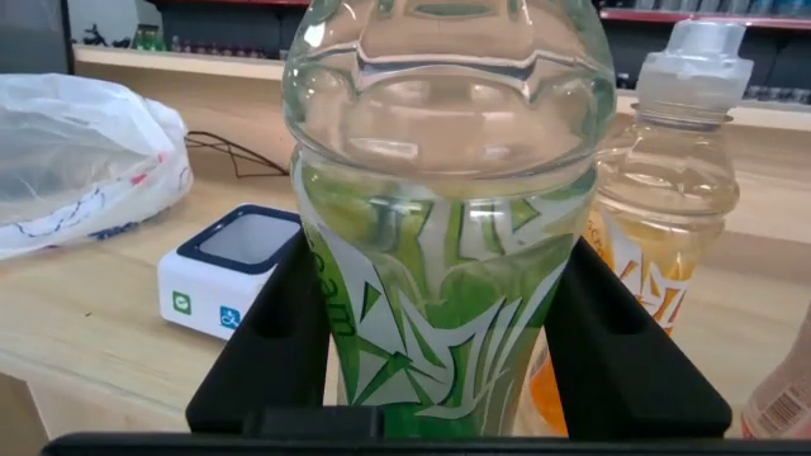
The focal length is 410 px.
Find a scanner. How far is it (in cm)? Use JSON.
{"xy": [235, 271], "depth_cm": 30.9}
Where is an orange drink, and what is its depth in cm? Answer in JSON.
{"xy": [665, 215], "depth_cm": 17.2}
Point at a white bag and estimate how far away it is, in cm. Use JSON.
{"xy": [76, 152], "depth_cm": 59.3}
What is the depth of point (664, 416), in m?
0.063
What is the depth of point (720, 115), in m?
0.167
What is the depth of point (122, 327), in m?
0.338
